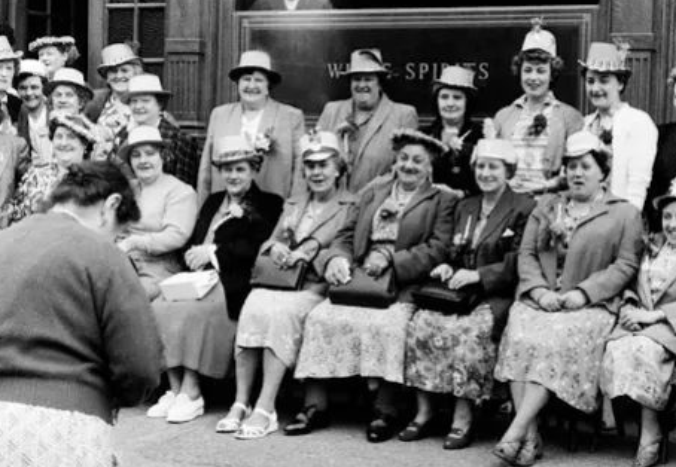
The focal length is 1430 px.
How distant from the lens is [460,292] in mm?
7849

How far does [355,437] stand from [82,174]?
3923 millimetres

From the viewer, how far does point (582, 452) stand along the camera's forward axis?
7615 millimetres

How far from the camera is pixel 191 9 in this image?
1068cm

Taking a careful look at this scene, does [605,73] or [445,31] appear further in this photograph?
[445,31]

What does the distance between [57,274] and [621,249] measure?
165 inches

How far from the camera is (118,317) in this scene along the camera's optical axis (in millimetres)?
4270

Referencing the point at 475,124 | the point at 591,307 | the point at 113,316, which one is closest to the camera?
the point at 113,316

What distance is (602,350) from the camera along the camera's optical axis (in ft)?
24.3

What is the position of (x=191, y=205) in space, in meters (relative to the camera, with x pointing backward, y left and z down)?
(-9.14, 0.93, -0.18)

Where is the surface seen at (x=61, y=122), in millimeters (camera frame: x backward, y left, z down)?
(-8968, 1717, -691)

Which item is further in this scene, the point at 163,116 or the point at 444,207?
the point at 163,116

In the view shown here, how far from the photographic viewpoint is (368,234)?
8438mm

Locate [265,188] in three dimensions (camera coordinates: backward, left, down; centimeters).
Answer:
(-949, 48, -30)

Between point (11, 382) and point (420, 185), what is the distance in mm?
4531

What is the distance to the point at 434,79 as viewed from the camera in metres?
9.83

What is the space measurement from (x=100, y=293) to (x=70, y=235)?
0.64 ft

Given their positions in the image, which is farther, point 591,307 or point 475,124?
point 475,124

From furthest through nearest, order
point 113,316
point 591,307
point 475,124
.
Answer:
point 475,124
point 591,307
point 113,316

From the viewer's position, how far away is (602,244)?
769 cm

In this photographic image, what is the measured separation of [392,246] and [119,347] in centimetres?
419

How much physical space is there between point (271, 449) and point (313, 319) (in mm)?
825

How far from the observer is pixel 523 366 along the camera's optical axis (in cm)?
743
